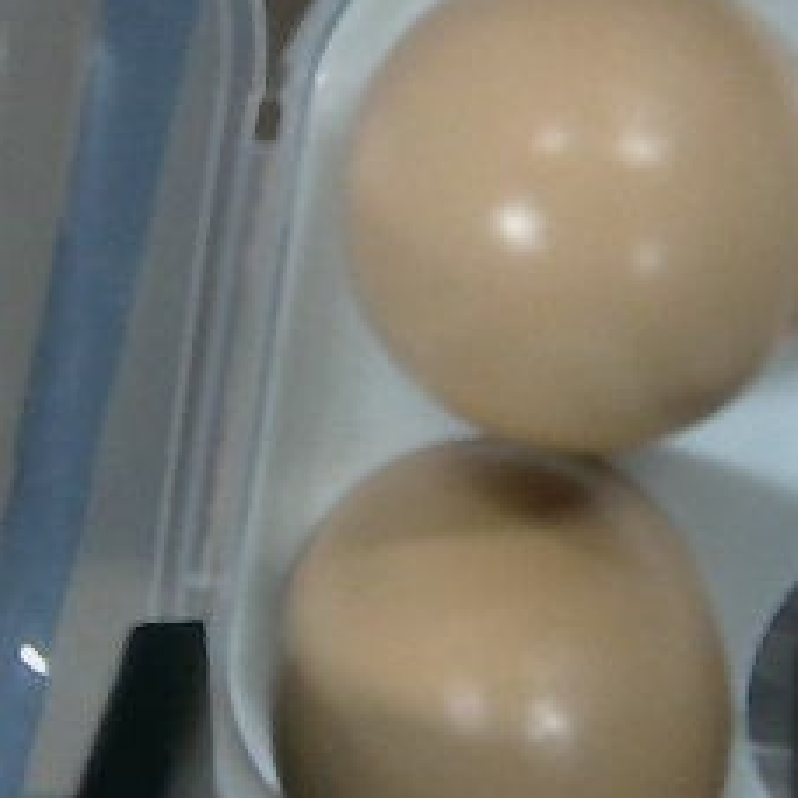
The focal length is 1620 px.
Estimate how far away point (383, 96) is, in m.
0.129
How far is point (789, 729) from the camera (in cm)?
16.1
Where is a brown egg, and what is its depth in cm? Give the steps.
Location: (498, 715)
Endpoints: (279, 688), (731, 740)
Span in the image = sqrt((731 - 279)^2 + (740 - 688)^2) = 455 px
Physical span ≈ 3.8 cm
Distance from the camera = focal length * physical span / span in the image = 1620 * 3.8 / 455 = 13.5 cm
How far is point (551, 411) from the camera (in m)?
0.127
